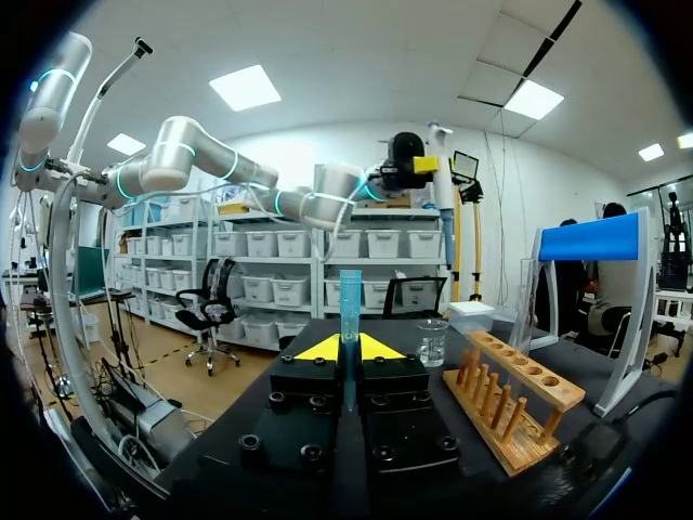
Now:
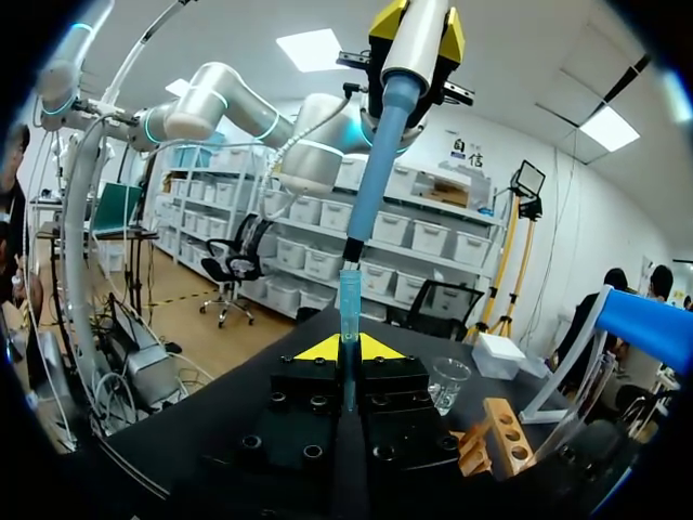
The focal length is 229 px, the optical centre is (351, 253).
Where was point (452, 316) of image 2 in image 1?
[423, 308]
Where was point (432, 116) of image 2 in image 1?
[363, 131]
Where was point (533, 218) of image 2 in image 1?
[475, 200]
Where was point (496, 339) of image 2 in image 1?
[466, 304]
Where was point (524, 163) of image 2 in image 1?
[456, 153]
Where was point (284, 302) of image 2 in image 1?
[263, 337]
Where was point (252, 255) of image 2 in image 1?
[223, 297]
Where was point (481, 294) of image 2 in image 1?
[444, 279]
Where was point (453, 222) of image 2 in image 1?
[402, 224]
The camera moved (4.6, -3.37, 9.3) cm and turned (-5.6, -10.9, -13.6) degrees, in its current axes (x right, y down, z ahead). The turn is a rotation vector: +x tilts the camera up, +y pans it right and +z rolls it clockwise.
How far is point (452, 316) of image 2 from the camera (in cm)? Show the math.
Same point in image 1: (423, 308)
Lens distortion: too large to triangulate
Depth by eye ≈ 165.2 cm
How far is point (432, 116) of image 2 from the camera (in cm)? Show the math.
Same point in image 1: (363, 131)
Lens distortion: too large to triangulate
Depth by eye ≈ 209.8 cm
